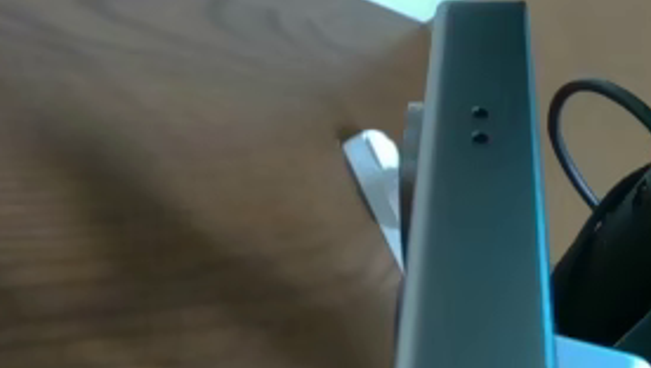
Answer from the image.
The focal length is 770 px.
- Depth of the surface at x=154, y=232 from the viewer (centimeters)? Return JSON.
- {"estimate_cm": 49}
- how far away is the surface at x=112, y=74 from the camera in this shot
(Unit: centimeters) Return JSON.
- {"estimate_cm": 53}
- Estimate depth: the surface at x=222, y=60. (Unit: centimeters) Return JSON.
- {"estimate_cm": 65}
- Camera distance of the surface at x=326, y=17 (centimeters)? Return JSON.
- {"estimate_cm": 88}
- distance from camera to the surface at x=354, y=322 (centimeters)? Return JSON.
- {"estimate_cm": 62}
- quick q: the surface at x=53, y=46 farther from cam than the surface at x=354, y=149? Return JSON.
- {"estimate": false}
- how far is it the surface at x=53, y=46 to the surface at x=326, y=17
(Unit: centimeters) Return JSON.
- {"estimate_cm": 43}
